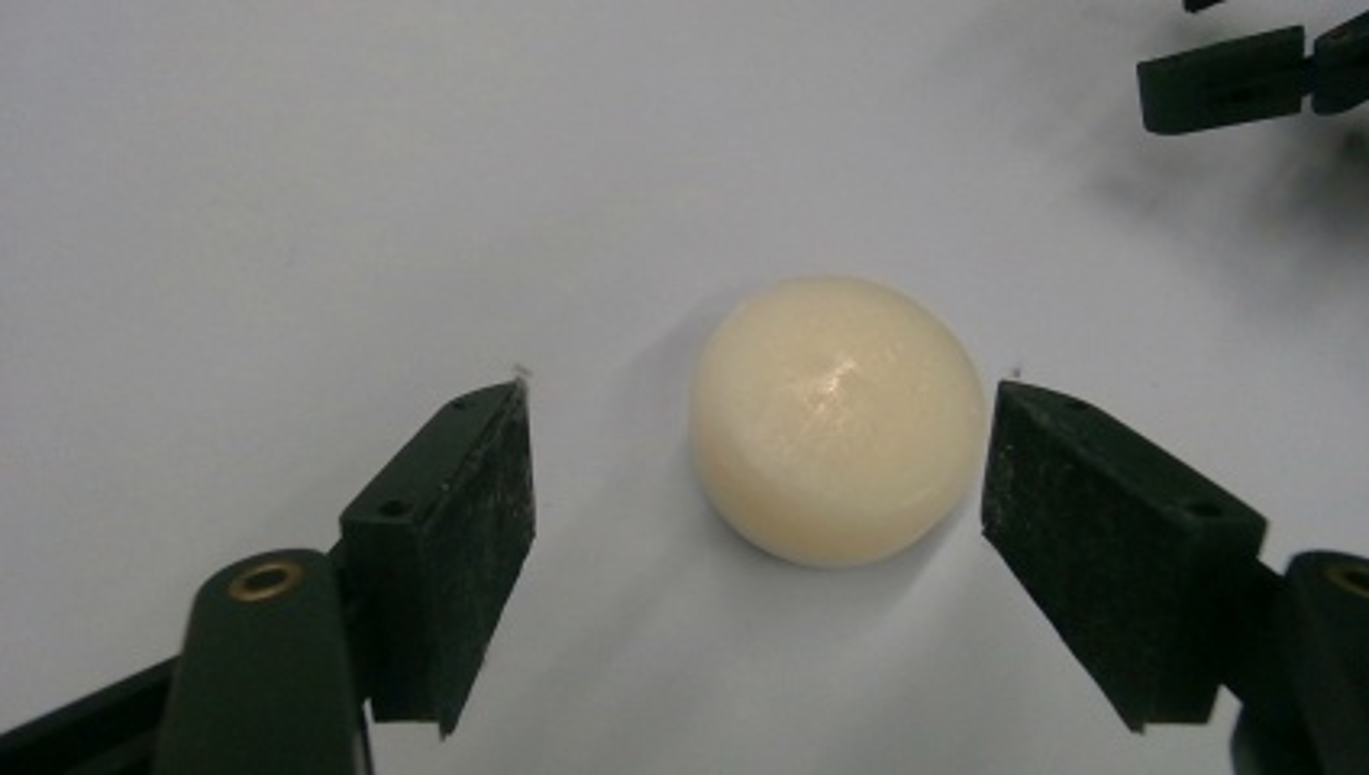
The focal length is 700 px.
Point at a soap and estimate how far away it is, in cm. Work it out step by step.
Location: (837, 418)
Edges: (839, 279), (839, 566)
Apparent size = 566 − 279 = 287 px
Real size ≈ 6.6 cm
Depth = focal length × real size / apparent size = 700 × 6.6 / 287 = 16.1 cm
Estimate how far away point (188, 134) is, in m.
0.231
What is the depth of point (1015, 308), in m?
0.211
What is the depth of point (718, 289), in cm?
20.9
